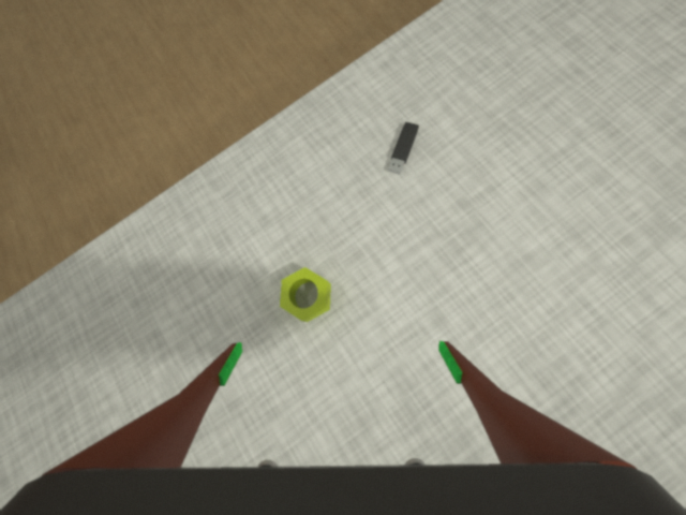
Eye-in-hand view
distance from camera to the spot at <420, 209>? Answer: Roughly 11.5 in from the viewpoint.
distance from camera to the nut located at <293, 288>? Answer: Roughly 10.9 in from the viewpoint.
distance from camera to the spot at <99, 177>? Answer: Roughly 57.6 in from the viewpoint.
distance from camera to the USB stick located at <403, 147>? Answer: Roughly 11.8 in from the viewpoint.
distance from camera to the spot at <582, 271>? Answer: Roughly 10.3 in from the viewpoint.
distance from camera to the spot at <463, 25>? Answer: Roughly 13.1 in from the viewpoint.
